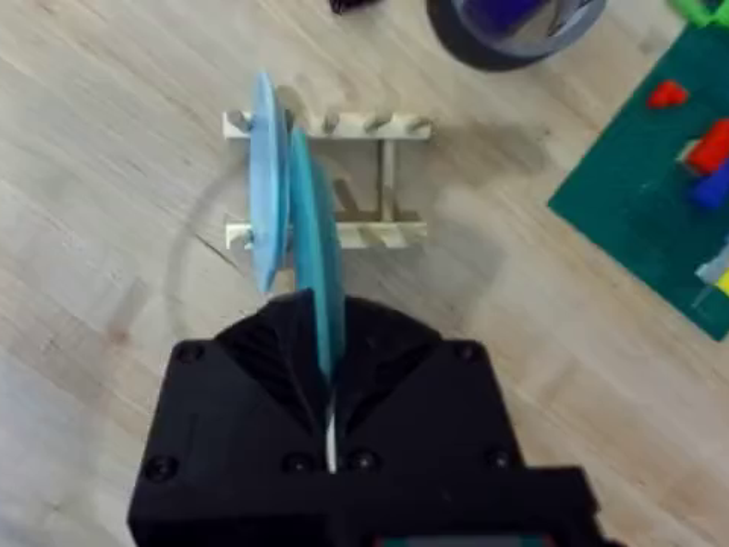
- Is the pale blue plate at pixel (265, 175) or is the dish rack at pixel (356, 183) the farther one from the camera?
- The dish rack, it's more distant.
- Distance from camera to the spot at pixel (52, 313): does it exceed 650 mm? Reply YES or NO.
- NO
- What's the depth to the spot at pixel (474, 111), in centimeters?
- Close to 35.9 cm.
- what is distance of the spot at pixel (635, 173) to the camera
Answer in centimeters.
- I'd estimate 37.6 cm.
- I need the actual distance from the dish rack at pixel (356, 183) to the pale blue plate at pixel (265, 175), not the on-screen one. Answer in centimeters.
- About 10.2 cm.
